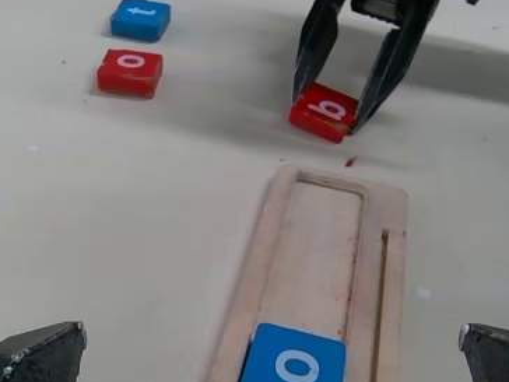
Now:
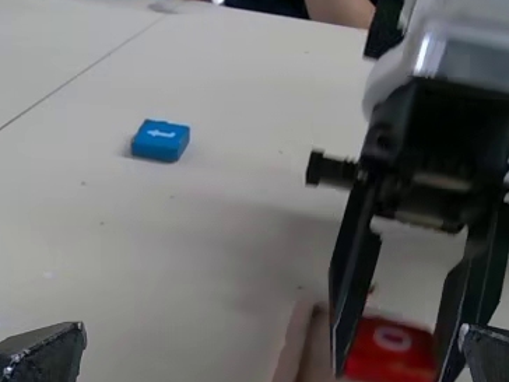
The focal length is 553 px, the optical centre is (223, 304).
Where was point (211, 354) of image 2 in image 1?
[196, 218]
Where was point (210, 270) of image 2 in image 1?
[194, 143]
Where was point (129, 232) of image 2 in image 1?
[112, 108]
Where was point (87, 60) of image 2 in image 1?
out of view
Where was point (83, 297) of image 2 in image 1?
[69, 167]
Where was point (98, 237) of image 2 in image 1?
[81, 112]
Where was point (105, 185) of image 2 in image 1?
[86, 63]
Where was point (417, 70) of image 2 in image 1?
out of view
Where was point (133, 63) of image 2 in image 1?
out of view
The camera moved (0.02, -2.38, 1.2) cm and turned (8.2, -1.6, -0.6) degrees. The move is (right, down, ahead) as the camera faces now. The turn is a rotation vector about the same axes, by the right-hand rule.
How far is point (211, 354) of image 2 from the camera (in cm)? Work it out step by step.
Match in image 1: (196, 218)
Lens distortion: small
With the camera's turn undone = (196, 218) rotated by (-8.2, 1.6, 0.6) degrees = (212, 298)
Shift in y = 298 - 354 = -56 px
Pixels from centre = 298 - 304 = -6 px
Depth = (focal length · move down - pixels from centre · move ahead) / shift = (553 · (-2.38) - (-6) · 1.2) / (-56) = (-1316.14 - (-7.2)) / (-56) = -1308.94 / (-56) = 23.4 cm
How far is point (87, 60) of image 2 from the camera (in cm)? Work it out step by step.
Match in image 1: out of view, so can't triangulate
Estimated depth ≈ 46.7 cm
